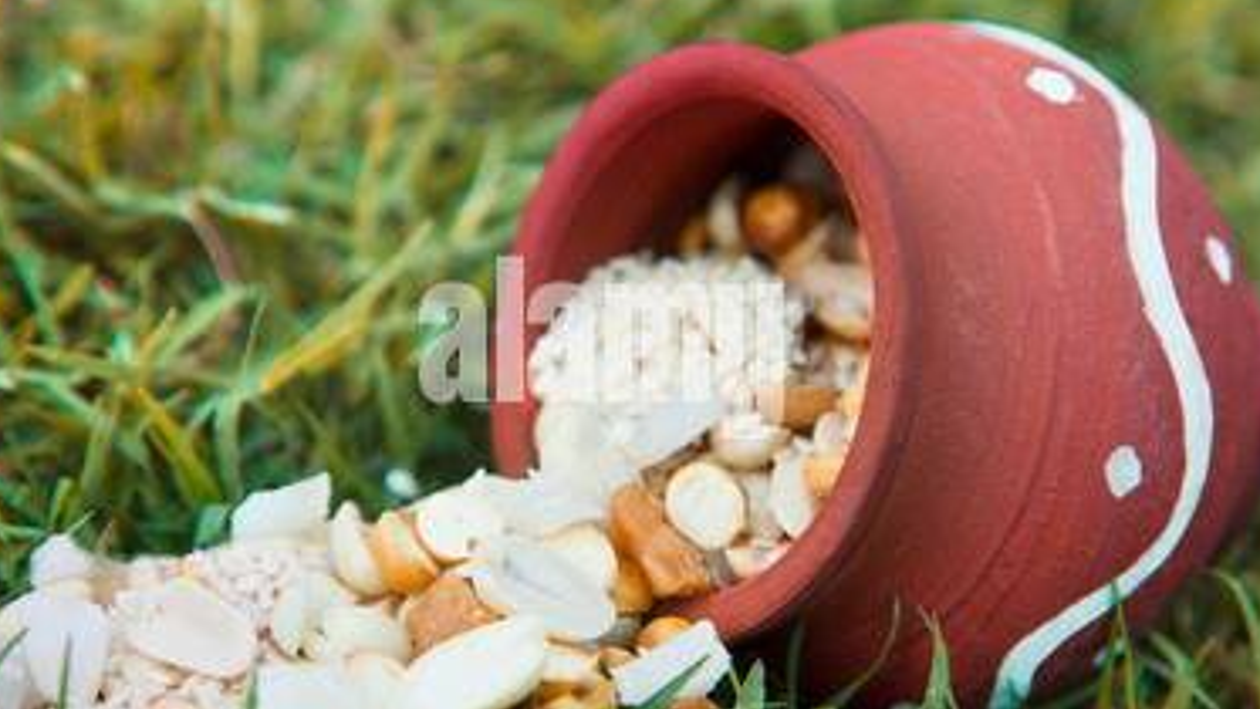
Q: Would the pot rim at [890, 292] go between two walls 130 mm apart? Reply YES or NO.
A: YES
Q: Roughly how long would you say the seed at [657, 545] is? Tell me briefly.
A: I'd guess 14 mm.
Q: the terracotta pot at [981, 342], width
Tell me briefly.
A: Around 77 mm across.
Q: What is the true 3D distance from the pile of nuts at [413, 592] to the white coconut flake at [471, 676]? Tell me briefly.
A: Approximately 19 mm.
